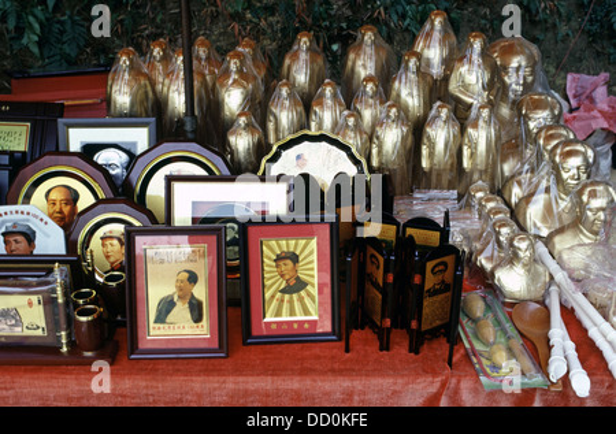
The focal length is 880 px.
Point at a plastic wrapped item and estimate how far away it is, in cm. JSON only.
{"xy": [516, 77], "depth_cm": 233.7}
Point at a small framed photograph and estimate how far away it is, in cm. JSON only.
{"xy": [175, 292], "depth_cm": 175.9}
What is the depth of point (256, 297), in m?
1.787
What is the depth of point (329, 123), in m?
2.241
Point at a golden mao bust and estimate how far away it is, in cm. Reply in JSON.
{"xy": [557, 189], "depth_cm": 204.6}
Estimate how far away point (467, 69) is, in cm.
226.1
